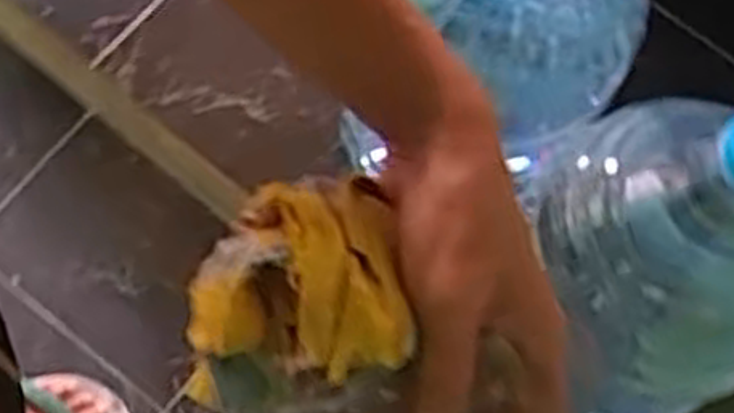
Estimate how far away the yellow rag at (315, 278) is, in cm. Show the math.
Edges: (185, 327), (418, 328)
True span ≈ 8.6 cm
Apparent span = √((418 - 185)² + (328 - 327)²) = 233 px
Focal length ≈ 1160 px
Distance = focal length × true span / apparent span = 1160 × 8.6 / 233 = 42.8 cm
